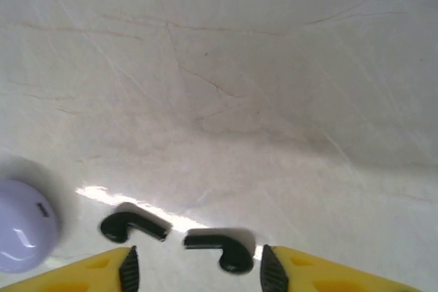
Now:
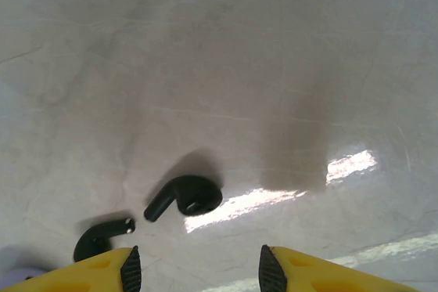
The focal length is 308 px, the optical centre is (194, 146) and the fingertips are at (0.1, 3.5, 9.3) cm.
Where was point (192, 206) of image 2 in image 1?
[232, 267]
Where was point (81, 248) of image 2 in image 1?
[112, 222]
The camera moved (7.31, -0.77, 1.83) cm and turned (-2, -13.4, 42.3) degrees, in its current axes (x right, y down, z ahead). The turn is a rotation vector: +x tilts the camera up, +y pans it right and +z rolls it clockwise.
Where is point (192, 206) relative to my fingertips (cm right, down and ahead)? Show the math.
Match in image 1: (232, 267)
Lens distortion: small
Without the rotation = (232, 267) rotated by (2, 13.4, -42.3) degrees = (377, 178)
Disparity in x = 377 - 192 = 185 px
Pixels from centre = 377 - 194 = 183 px
Depth = (focal length · move right - pixels from centre · move ahead) / disparity = (308 · 7.31 - 183 · 1.83) / 185 = (2251.48 - 334.89) / 185 = 1916.59 / 185 = 10.4 cm
Right of the camera = (x - centre x) · depth / focal length = (192 - 194) · 10.4 / 308 = -0.1 cm
Down from the camera = (y - centre y) · depth / focal length = (206 - 146) · 10.4 / 308 = 2.0 cm
From the fingertips = (right, down, depth) - fingertips = (-0.1, 2.0, 10.4) - (0.1, 3.5, 9.3) = (-0.2, -1.5, 1.1) cm
Would closing now pinch that exact spot? no
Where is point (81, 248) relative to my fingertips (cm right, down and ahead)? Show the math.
Match in image 1: (112, 222)
Lens distortion: small
Without the rotation = (112, 222) rotated by (2, 13.4, -42.3) degrees = (247, 220)
Disparity in x = 247 - 81 = 166 px
Pixels from centre = 247 - 194 = 53 px
Depth = (focal length · move right - pixels from centre · move ahead) / disparity = (308 · 7.31 - 53 · 1.83) / 166 = (2251.48 - 96.99) / 166 = 2154.49 / 166 = 13.0 cm
Right of the camera = (x - centre x) · depth / focal length = (81 - 194) · 13.0 / 308 = -4.8 cm
Down from the camera = (y - centre y) · depth / focal length = (248 - 146) · 13.0 / 308 = 4.3 cm
From the fingertips = (right, down, depth) - fingertips = (-4.8, 4.3, 13.0) - (0.1, 3.5, 9.3) = (-4.9, 0.8, 3.7) cm
Would closing now pinch that exact spot? no
